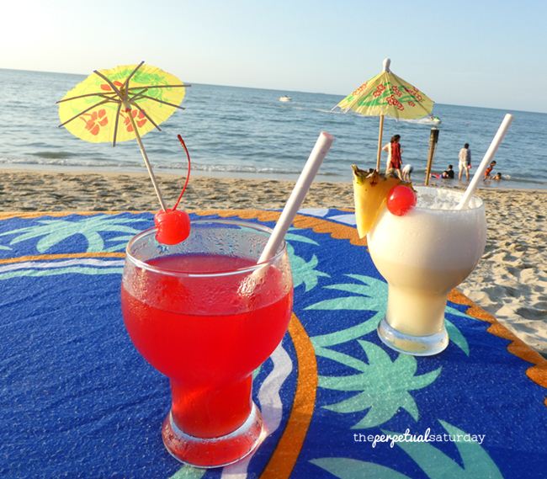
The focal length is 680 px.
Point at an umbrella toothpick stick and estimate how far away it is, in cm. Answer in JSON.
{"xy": [146, 159], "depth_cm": 43.2}
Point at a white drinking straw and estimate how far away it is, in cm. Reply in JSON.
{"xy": [298, 194], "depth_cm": 35.5}
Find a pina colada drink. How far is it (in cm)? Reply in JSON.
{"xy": [416, 254], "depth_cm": 50.2}
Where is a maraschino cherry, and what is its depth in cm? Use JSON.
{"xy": [173, 216], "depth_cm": 40.8}
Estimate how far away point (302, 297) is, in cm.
57.9
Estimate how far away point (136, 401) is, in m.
0.43
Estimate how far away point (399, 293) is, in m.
0.53
